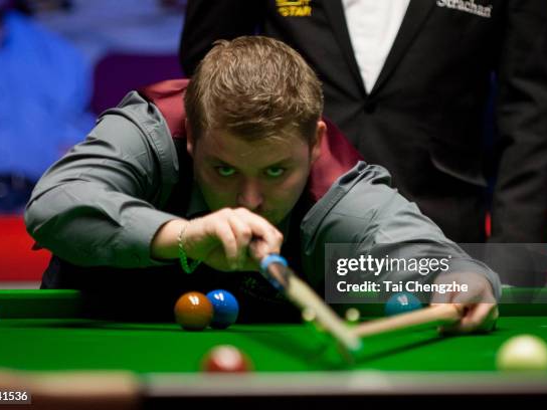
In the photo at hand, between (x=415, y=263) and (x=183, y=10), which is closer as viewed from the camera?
(x=415, y=263)

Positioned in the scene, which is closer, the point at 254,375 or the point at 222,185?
the point at 254,375

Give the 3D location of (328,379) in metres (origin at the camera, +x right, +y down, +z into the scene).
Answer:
(0.07, 0.21, 2.46)

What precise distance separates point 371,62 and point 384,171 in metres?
1.05

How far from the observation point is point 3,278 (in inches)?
365

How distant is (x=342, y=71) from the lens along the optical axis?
637 centimetres

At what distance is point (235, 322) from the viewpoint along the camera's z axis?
490 cm

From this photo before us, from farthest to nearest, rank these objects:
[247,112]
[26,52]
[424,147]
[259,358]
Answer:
[26,52] > [424,147] > [247,112] > [259,358]

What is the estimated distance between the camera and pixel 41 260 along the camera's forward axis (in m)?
9.48

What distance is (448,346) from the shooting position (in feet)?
12.9

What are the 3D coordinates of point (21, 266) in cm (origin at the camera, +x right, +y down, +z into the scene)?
(-116, 28, 939)

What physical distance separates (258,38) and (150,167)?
432 millimetres

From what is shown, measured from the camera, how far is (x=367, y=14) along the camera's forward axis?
21.3ft

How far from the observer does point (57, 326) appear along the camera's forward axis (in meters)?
4.52

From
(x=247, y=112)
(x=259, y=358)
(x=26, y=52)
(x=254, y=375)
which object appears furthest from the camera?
(x=26, y=52)

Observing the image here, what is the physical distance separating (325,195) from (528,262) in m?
1.16

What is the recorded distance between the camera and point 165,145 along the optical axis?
5089mm

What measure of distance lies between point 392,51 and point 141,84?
14.7ft

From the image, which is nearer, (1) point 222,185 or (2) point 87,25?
(1) point 222,185

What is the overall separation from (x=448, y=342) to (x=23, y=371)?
1163 millimetres

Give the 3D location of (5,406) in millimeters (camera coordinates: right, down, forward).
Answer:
(-331, 249, 2519)

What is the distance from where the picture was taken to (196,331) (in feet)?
14.6

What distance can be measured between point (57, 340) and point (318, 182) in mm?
1387
